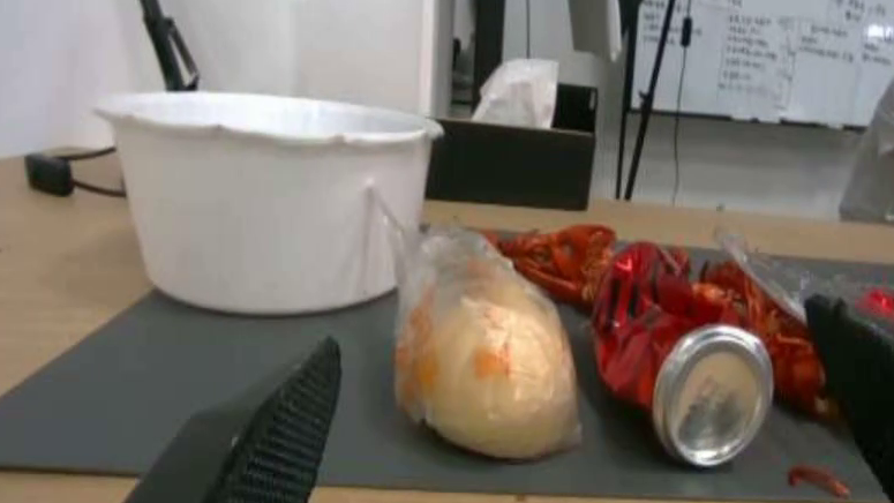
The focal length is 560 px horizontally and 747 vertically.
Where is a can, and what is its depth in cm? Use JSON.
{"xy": [684, 374], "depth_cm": 22.9}
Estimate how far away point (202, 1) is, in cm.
72.5
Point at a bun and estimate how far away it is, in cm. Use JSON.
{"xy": [488, 362], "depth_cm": 22.6}
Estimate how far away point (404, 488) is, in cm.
22.0
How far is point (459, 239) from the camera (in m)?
0.267
